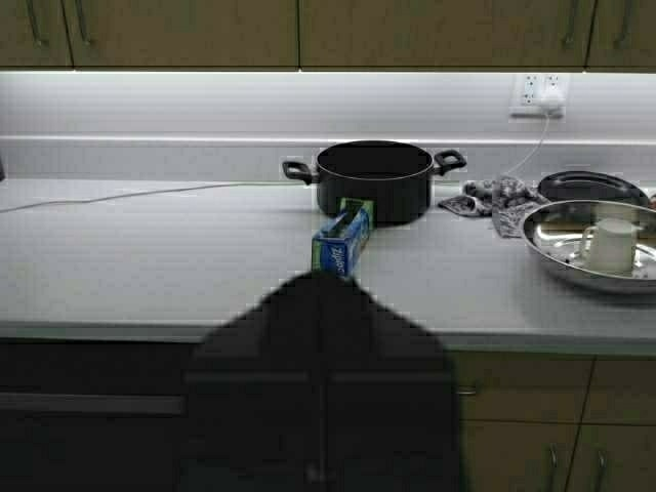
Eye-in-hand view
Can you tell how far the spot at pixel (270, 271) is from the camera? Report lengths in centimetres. 114.4 centimetres.
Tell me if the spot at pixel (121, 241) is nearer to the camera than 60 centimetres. No.
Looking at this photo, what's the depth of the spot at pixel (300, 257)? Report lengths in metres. 1.183 metres.
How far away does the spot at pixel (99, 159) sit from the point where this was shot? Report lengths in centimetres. 150.1 centimetres.
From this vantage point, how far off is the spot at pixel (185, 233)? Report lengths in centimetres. 127.7 centimetres.
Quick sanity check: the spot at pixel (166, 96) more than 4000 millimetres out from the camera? No.
